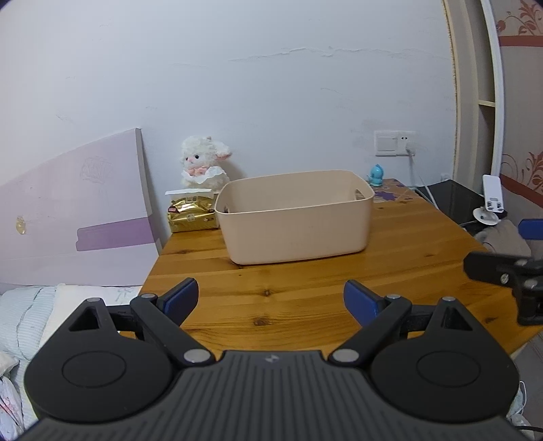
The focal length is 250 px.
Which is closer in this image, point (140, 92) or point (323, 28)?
point (323, 28)

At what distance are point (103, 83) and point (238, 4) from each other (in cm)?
52.9

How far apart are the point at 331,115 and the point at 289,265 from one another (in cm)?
54.0

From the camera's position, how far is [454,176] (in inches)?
34.10

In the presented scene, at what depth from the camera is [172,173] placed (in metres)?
0.81

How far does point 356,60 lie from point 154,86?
2.186ft

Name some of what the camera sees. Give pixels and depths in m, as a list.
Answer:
- pink headboard panel (75,210): 0.740 m
- gold tissue pack (192,215): 0.632 m
- small blue figurine (376,174): 0.781 m
- wooden table (272,299): 0.399 m
- white plush lamb (202,163): 0.696 m
- beige plastic bin (299,224): 0.428 m

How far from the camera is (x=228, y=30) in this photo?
0.62m

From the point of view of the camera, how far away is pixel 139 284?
0.84 m

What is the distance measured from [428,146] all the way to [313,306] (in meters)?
0.82

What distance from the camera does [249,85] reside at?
707 mm

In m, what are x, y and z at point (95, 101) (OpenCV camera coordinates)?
(-0.625, -0.423, 0.664)

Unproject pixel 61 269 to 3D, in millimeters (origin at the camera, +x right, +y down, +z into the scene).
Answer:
(-923, 215, 811)

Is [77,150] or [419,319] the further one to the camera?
[77,150]

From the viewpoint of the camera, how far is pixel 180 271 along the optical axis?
0.49m

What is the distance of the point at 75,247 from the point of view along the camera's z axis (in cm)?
77.9

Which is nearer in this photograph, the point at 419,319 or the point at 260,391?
the point at 260,391

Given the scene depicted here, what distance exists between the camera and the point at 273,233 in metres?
0.44
